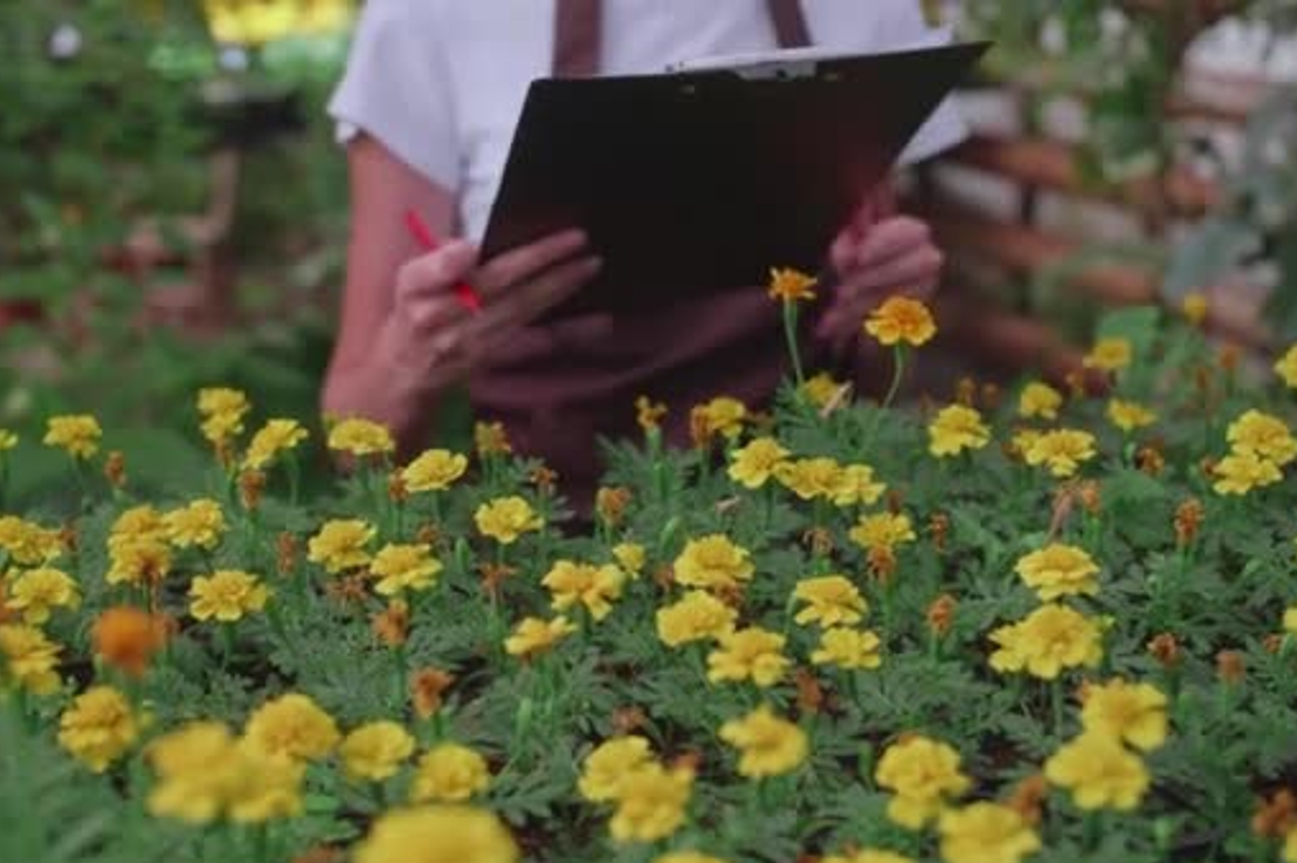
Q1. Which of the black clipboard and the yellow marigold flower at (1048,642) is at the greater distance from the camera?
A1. The black clipboard is the more distant one.

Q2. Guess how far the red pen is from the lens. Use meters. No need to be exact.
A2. Maybe 1.7 m.

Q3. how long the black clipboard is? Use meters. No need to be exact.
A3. Maybe 0.3 m.

